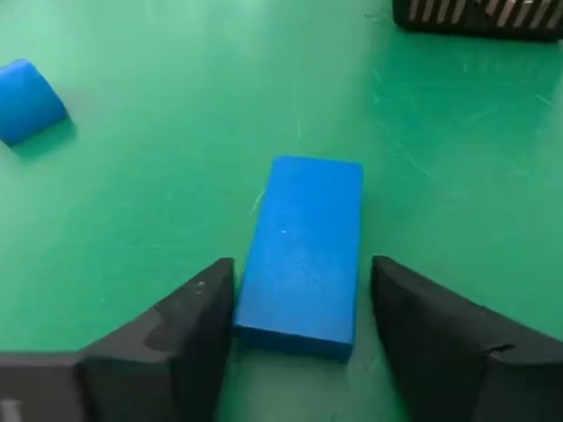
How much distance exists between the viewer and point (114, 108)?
165 millimetres

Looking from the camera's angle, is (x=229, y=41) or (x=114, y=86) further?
(x=229, y=41)

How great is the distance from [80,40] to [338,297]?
0.204 m

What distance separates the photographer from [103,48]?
198 millimetres

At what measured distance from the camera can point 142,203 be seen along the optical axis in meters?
0.131

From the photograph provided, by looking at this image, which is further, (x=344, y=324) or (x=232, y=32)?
(x=232, y=32)

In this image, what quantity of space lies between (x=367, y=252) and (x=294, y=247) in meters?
0.027

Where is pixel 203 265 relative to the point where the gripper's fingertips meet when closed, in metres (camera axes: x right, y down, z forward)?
(-0.029, -0.004, 0.005)

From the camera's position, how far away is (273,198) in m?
0.114

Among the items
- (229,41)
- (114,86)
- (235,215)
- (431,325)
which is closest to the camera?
(431,325)

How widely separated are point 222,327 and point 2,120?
5.03 inches

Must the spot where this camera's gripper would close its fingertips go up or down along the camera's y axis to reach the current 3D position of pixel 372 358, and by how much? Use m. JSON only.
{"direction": "down", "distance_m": 0.018}

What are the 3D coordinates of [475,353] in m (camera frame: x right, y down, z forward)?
(0.031, 0.023, 0.061)

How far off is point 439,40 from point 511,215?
109 mm

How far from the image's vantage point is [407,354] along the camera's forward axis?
0.084 metres

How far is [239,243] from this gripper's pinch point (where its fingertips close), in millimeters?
24

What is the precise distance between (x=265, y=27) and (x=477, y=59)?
0.107 metres

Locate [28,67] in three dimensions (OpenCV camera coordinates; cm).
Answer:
(-10.4, -5.9, 15.1)

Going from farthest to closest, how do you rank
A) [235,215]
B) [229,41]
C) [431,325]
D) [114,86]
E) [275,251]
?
[229,41], [114,86], [235,215], [275,251], [431,325]

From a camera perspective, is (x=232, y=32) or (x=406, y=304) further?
(x=232, y=32)

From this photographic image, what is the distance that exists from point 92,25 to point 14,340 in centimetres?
18.8

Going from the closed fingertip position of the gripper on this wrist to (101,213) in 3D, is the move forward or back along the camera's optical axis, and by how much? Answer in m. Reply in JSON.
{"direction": "forward", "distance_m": 0.019}

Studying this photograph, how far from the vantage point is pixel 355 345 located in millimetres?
100

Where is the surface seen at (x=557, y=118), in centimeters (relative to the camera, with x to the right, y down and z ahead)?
(10.7, -3.6, 15.0)

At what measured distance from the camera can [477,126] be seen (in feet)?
0.492

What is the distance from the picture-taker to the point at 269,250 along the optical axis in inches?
4.01

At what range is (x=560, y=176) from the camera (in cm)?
13.2
